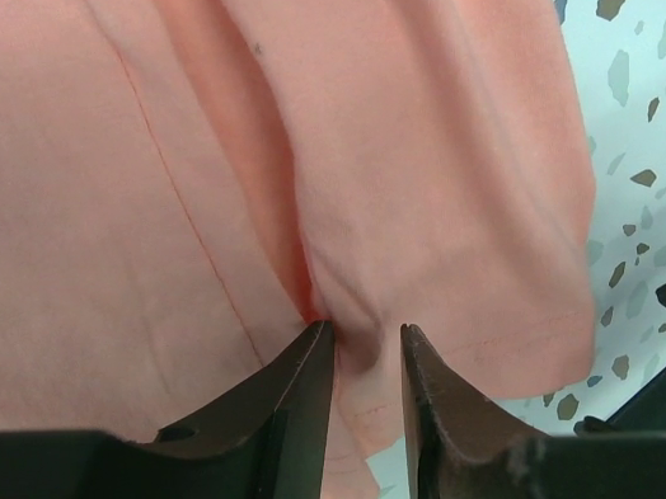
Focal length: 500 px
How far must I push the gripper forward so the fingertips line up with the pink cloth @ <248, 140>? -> 2.7cm
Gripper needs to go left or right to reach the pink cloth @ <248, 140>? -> left
